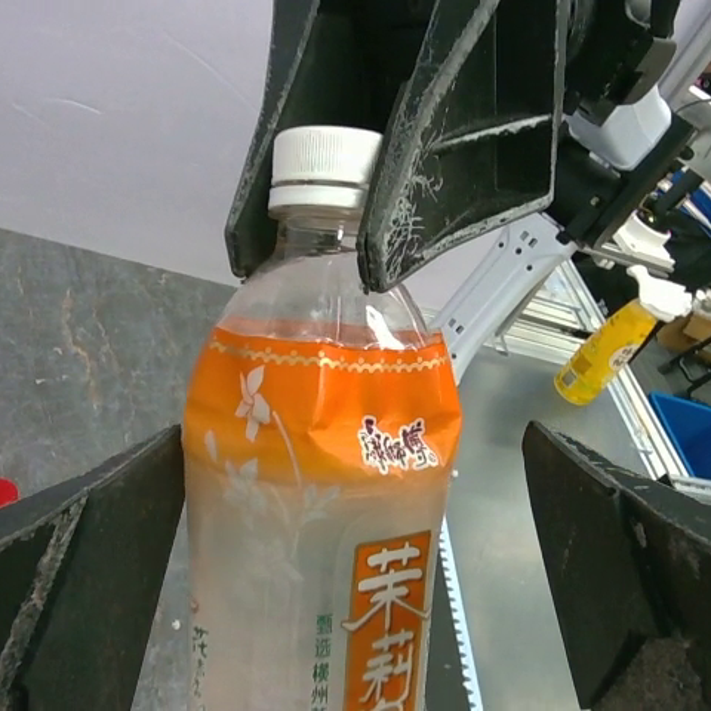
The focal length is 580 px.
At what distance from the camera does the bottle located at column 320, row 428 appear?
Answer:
112 mm
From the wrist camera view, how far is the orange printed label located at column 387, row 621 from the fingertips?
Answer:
46 mm
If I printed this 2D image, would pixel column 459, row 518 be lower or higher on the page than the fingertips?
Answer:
lower
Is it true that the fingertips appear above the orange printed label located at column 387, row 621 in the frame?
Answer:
yes
